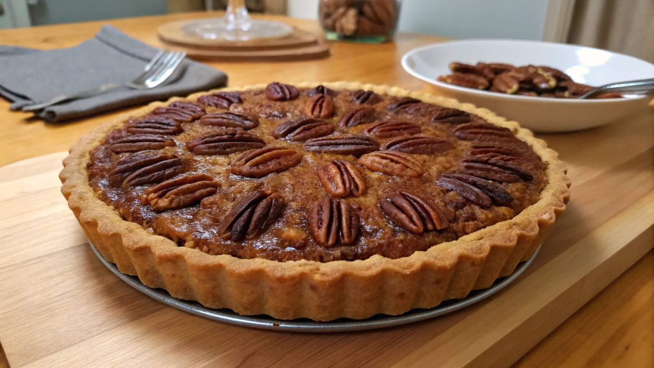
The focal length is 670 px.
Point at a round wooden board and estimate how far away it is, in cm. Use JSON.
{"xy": [257, 51], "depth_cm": 63.1}
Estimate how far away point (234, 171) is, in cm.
34.7
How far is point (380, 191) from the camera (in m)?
0.338
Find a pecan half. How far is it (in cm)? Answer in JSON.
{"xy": [179, 192], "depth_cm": 32.7}
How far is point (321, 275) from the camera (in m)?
0.287
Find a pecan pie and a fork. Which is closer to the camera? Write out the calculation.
Pecan pie: pixel (315, 200), depth ≈ 32.9 cm
Fork: pixel (140, 82), depth ≈ 52.4 cm
Compare the depths: 32.9 < 52.4
Closer to the camera: pecan pie
